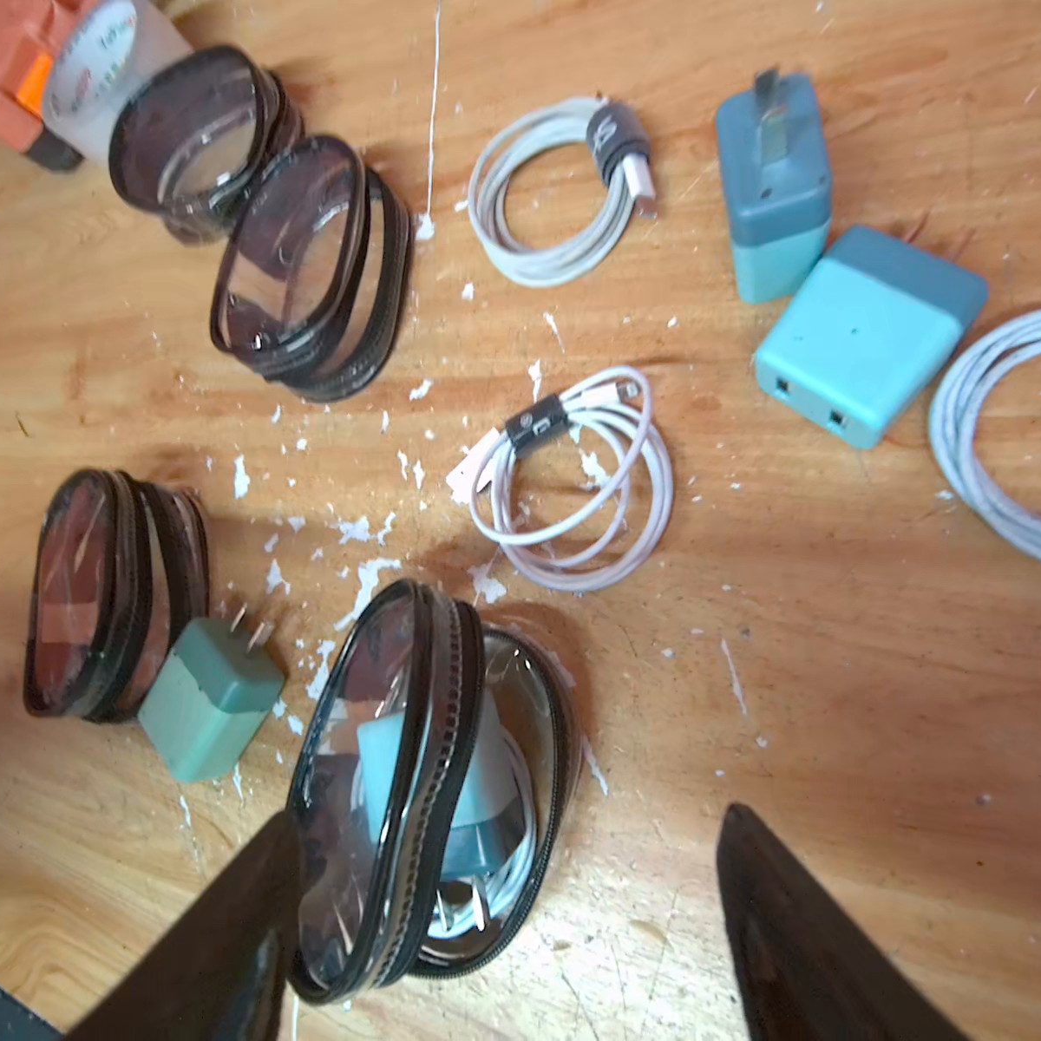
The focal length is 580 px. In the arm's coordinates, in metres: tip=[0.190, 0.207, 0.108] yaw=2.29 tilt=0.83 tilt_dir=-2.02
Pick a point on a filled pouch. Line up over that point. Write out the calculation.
Filled pouch: at (429, 792)
Spot straight below the gripper: (641, 771)
Offset right in the picture ≈ -0.037 m
Offset up in the picture ≈ 0.000 m
Picture right, in the arm's axes = (cos(yaw), sin(yaw)) = (cos(2.29), sin(2.29)) = (-0.659, 0.752)
Picture up, in the arm's axes = (-sin(yaw), cos(yaw)) = (-0.752, -0.659)
Move = offset right × picture right + offset up × picture up = -0.037 × (-0.659, 0.752) + 0.000 × (-0.752, -0.659) = (0.024, -0.028) m
Target = tip + move = (0.190, 0.207) + (0.024, -0.028) = (0.214, 0.179) m
Length of the move = √(0.024² + (-0.028)²) = 0.037 m
Lined up already (within 0.02 m)? 0.037 ≥ 0.02, so no
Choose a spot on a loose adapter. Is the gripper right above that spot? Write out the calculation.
Loose adapter: at (208, 711)
Spot straight below the gripper: (641, 771)
Offset right in the picture ≈ -0.155 m
Offset up in the picture ≈ 0.014 m
Picture right, in the arm's axes = (cos(yaw), sin(yaw)) = (cos(2.29), sin(2.29)) = (-0.659, 0.752)
Picture up, in the arm's axes = (-sin(yaw), cos(yaw)) = (-0.752, -0.659)
Move = offset right × picture right + offset up × picture up = -0.155 × (-0.659, 0.752) + 0.014 × (-0.752, -0.659) = (0.092, -0.126) m
Target = tip + move = (0.190, 0.207) + (0.092, -0.126) = (0.282, 0.081) m
Length of the move = √(0.092² + (-0.126)²) = 0.156 m
Lined up (within 0.02 m)? 0.156 ≥ 0.02, so no
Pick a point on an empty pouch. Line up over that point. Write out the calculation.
Empty pouch: at (103, 595)
Spot straight below the gripper: (641, 771)
Offset right in the picture ≈ -0.201 m
Offset up in the picture ≈ 0.055 m
Picture right, in the arm's axes = (cos(yaw), sin(yaw)) = (cos(2.29), sin(2.29)) = (-0.659, 0.752)
Picture up, in the arm's axes = (-sin(yaw), cos(yaw)) = (-0.752, -0.659)
Move = offset right × picture right + offset up × picture up = -0.201 × (-0.659, 0.752) + 0.055 × (-0.752, -0.659) = (0.091, -0.187) m
Target = tip + move = (0.190, 0.207) + (0.091, -0.187) = (0.281, 0.020) m
Length of the move = √(0.091² + (-0.187)²) = 0.208 m
Lined up already (within 0.02 m)? 0.208 ≥ 0.02, so no
